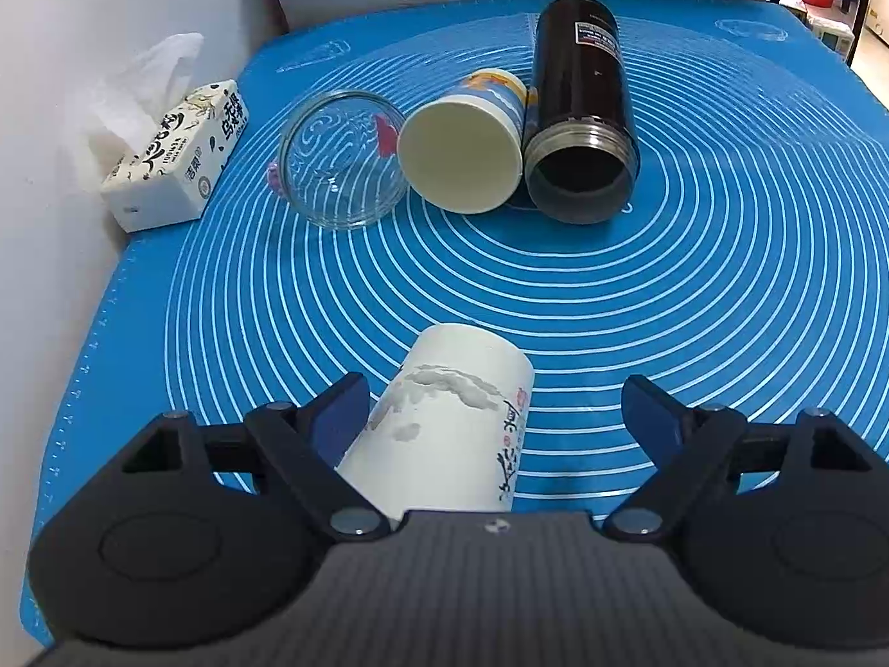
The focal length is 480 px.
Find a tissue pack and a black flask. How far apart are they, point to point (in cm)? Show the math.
Tissue pack: pixel (176, 156), depth: about 28.8 cm
Black flask: pixel (580, 105), depth: about 24.5 cm
Gap across the image: about 28.0 cm
Depth gap = 28.8 - 24.5 = 4.3 cm
Distance = sqrt(gap across the image^2 + depth gap^2) = sqrt(28.0^2 + 4.3^2) = 28.3 cm
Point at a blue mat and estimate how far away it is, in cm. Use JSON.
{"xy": [754, 265], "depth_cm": 24.3}
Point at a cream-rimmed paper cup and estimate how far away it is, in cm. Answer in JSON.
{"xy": [465, 150], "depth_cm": 25.5}
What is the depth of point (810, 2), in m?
1.632
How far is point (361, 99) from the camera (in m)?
0.251
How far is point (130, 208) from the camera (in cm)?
29.8
